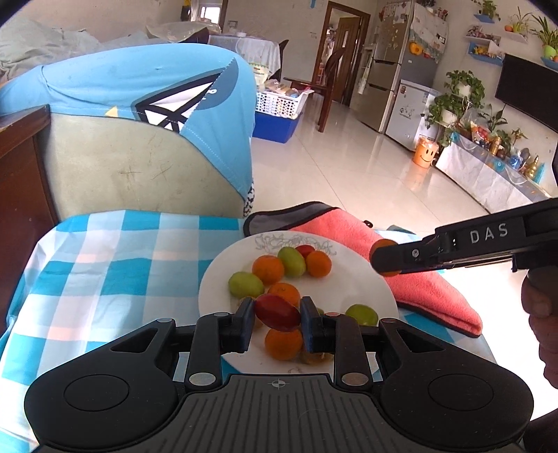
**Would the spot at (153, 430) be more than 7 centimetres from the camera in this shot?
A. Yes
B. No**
B.

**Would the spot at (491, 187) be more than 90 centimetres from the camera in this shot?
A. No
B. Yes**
B.

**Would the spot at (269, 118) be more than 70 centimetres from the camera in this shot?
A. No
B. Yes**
B.

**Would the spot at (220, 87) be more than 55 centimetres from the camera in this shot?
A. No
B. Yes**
A.

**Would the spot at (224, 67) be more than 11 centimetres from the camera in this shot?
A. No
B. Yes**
B.

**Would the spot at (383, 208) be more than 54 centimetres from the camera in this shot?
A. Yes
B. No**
A.

